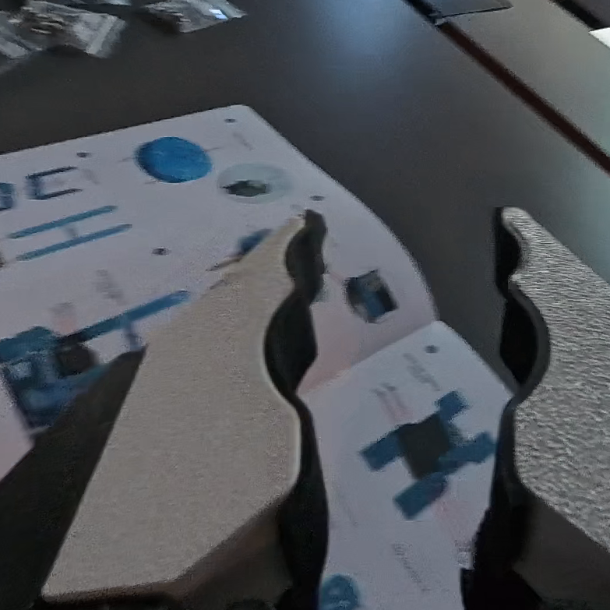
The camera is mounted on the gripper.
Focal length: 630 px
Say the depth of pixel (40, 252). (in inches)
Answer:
I'd estimate 12.5 inches.
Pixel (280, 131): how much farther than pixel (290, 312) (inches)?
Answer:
Estimated 12.1 inches.
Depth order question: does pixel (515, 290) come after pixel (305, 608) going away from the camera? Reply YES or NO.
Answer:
NO
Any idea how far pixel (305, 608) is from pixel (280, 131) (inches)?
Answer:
About 11.1 inches, straight-line.
